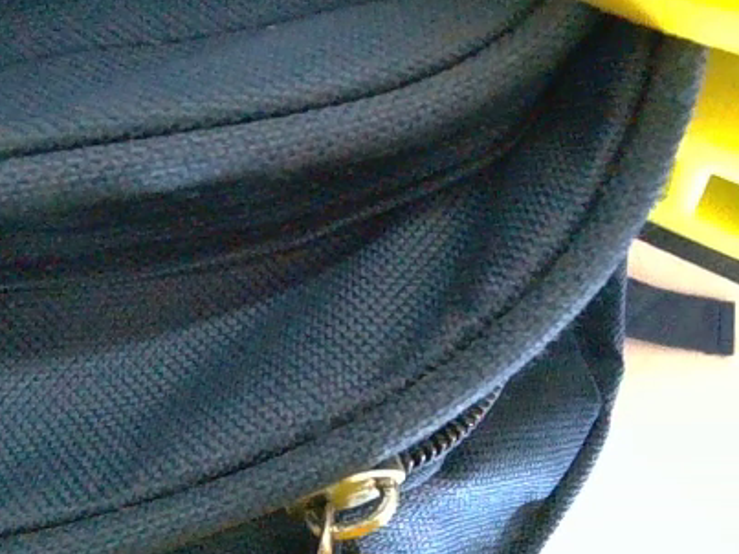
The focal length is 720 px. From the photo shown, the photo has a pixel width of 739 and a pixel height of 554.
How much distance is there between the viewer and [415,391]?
0.219 ft

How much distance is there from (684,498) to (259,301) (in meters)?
0.290

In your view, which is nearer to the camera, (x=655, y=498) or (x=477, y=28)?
(x=477, y=28)

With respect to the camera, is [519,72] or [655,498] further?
[655,498]

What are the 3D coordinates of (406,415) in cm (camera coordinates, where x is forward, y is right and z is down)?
(6.6, 0.3, 1.3)

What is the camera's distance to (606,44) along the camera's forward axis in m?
0.074

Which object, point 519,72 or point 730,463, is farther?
point 730,463

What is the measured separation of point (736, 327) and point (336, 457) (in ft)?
1.032

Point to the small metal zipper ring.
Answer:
(351, 499)

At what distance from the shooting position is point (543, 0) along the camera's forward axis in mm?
71

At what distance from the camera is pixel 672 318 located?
0.316 meters

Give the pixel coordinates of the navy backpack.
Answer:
(90,265)

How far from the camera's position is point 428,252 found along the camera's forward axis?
7.4cm

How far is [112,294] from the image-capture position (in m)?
0.074

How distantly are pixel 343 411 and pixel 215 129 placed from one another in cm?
2.8

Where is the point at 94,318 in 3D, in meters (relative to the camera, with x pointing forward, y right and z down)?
(0.074, -0.029, 0.004)

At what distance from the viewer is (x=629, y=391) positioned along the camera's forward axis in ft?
0.990

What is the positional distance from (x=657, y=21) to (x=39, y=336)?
0.216 feet

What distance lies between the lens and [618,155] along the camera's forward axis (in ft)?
0.236
